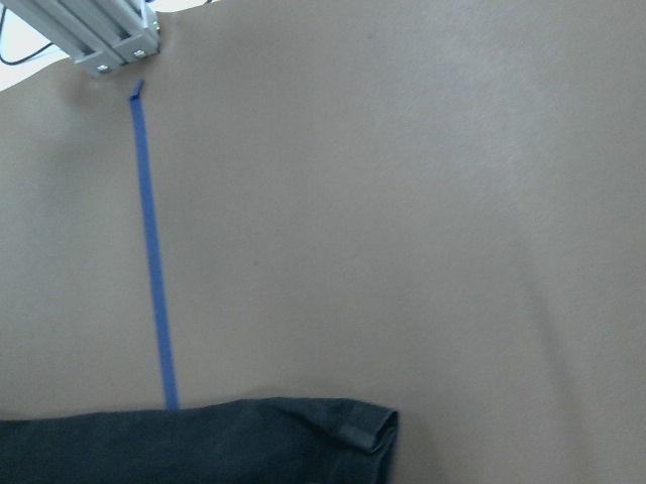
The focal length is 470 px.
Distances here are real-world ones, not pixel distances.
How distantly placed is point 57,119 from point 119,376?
21.4 centimetres

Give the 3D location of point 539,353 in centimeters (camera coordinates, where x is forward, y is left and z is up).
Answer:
(26.0, -12.0, -6.3)

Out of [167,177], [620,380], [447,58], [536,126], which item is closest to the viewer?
[620,380]

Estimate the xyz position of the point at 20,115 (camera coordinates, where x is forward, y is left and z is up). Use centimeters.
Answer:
(38.4, 25.1, 10.3)

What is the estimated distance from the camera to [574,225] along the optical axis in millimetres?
270

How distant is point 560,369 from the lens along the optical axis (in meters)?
0.256

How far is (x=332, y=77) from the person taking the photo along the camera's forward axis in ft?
1.074

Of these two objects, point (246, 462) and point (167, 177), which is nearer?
point (246, 462)

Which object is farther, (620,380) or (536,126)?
(536,126)

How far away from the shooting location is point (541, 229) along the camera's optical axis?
274mm

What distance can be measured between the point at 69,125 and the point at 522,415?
0.381 metres

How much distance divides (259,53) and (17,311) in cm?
26.0

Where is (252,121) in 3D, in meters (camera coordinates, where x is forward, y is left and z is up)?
(0.334, 0.051, 0.085)

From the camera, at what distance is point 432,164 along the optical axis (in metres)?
0.298

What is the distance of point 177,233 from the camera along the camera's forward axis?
326 millimetres

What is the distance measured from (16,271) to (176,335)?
14.6 cm

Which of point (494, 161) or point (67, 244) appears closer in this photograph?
point (494, 161)

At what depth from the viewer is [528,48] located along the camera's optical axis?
0.983ft

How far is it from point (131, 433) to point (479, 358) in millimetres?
215

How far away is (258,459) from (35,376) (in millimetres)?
177

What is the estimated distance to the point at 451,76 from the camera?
308mm

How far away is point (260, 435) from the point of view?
26.9cm

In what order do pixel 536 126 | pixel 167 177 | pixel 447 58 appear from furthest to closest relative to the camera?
pixel 167 177 > pixel 447 58 > pixel 536 126
